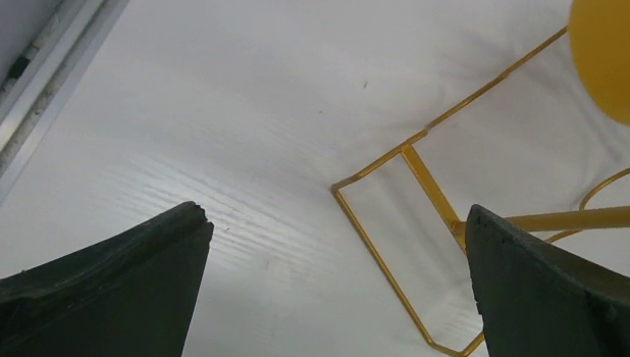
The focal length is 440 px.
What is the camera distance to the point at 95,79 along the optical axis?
0.328 metres

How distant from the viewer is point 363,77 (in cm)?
38.3

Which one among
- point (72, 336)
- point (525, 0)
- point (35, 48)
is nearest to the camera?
point (72, 336)

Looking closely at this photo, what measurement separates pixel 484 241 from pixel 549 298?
0.042m

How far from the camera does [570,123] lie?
43.5 centimetres

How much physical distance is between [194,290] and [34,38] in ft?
1.006

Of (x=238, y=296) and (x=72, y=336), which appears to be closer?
(x=72, y=336)

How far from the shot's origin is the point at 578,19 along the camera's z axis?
0.201 metres

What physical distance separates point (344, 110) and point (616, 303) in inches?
12.50

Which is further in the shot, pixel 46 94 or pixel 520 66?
pixel 520 66

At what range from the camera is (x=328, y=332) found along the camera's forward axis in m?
0.338

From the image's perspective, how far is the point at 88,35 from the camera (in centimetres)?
34.0

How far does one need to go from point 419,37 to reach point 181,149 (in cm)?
23.7

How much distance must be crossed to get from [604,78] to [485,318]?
14.3 centimetres

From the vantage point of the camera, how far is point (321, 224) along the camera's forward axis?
0.351 meters

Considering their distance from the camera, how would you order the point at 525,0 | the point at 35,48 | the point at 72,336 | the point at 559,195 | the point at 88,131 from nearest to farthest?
the point at 72,336 → the point at 88,131 → the point at 35,48 → the point at 559,195 → the point at 525,0

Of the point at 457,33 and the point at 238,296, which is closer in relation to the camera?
the point at 238,296

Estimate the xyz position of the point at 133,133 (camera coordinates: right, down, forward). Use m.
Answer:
(-0.130, -0.033, 0.327)

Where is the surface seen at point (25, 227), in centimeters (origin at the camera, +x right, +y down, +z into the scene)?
(-18.7, 3.2, 30.1)

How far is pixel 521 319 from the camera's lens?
96 mm

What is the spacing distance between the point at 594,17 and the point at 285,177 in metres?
0.231

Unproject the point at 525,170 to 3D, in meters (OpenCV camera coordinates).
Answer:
(0.202, -0.007, 0.410)

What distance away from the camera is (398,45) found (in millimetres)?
398
